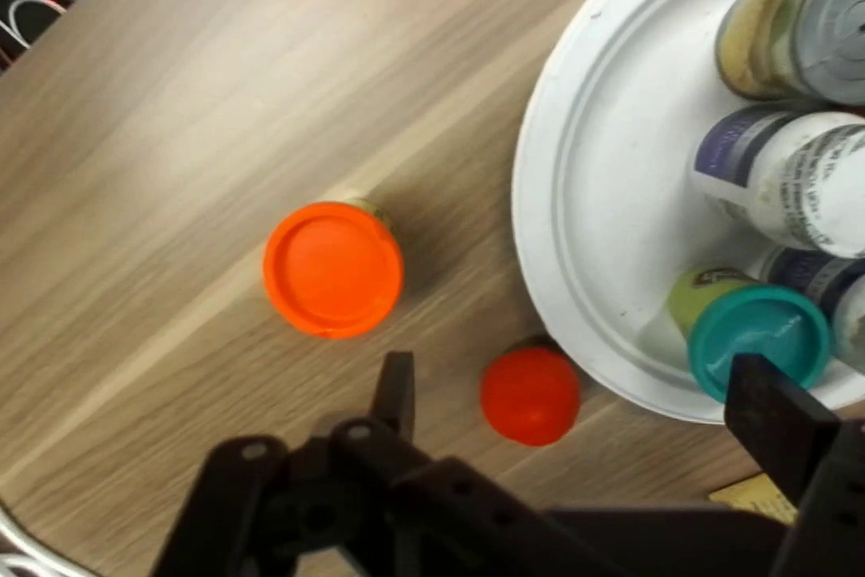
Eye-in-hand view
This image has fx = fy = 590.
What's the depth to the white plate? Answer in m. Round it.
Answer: Around 0.26 meters.
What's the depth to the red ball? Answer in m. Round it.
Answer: Around 0.24 meters.
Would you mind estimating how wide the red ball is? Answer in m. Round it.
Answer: It measures about 0.04 meters.
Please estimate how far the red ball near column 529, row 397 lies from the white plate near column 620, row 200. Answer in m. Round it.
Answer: I get 0.09 meters.
